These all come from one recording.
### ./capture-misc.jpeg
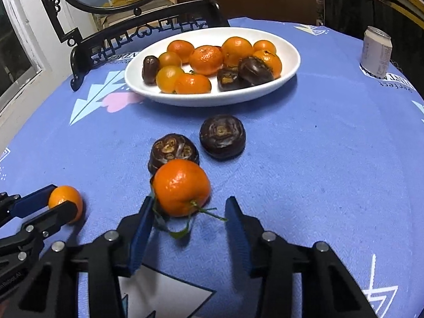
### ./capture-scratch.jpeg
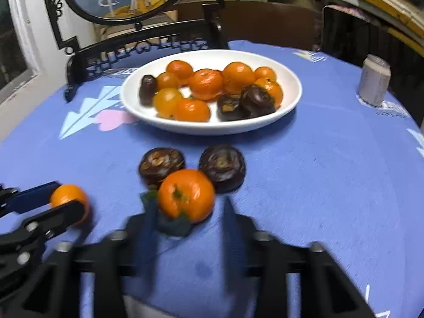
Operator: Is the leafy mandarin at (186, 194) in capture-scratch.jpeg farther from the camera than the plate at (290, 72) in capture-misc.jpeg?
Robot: No.
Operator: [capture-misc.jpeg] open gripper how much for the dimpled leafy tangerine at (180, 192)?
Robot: Roughly 1.4 in.
